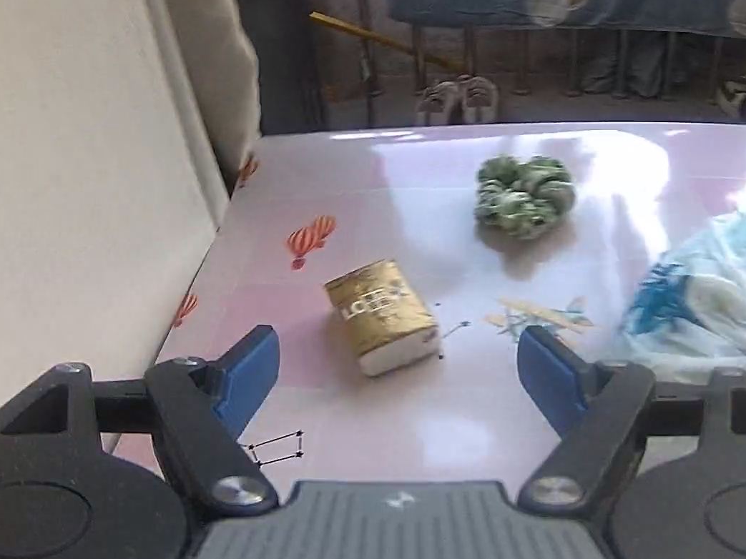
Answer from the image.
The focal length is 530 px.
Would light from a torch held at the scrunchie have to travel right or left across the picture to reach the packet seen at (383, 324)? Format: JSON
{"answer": "left"}
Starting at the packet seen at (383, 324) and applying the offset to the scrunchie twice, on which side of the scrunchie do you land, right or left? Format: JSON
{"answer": "right"}
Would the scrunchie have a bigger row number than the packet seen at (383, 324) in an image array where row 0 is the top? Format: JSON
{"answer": "no"}
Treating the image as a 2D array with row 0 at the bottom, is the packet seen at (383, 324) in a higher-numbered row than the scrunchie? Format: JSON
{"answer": "no"}
